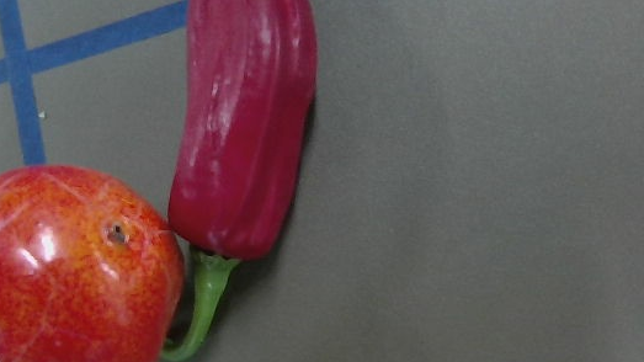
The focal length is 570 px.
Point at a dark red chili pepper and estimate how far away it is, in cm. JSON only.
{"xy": [251, 31], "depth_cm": 16.8}
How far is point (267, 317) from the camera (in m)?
0.202
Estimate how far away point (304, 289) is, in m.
0.199
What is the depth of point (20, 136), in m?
0.229
